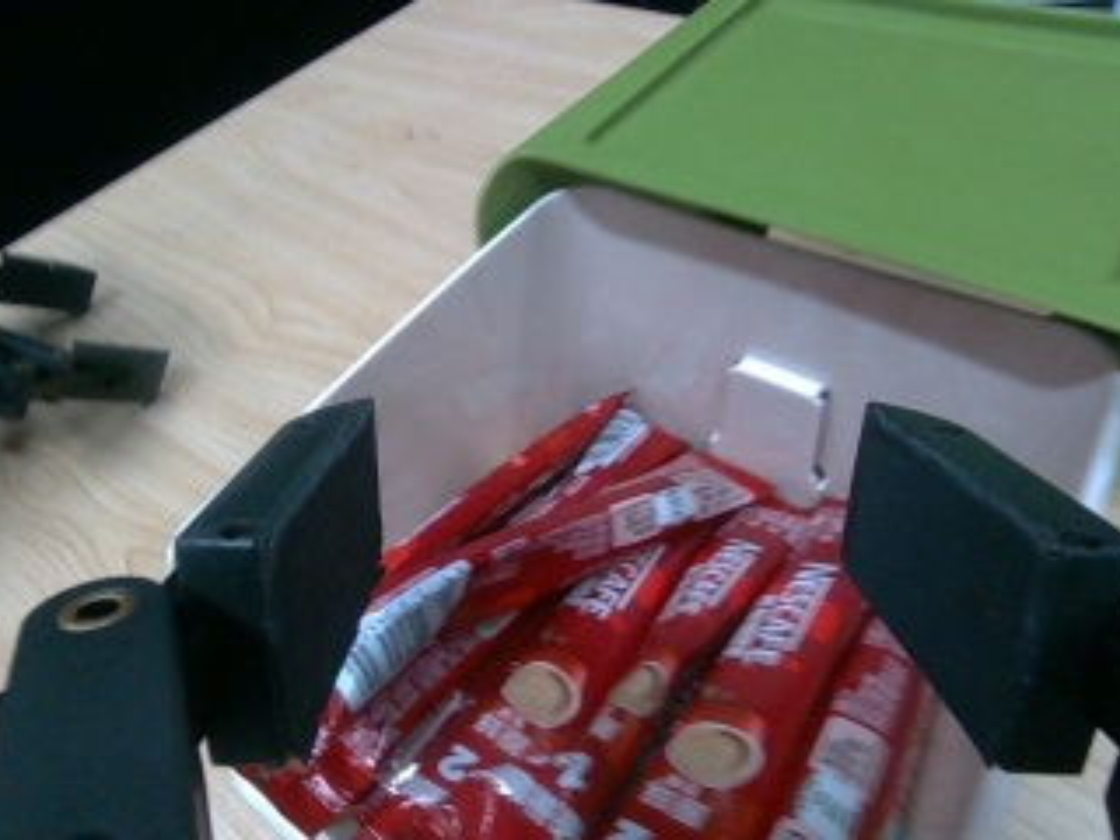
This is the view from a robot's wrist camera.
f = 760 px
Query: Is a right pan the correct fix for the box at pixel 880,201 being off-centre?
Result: yes
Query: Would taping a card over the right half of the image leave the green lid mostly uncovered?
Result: no
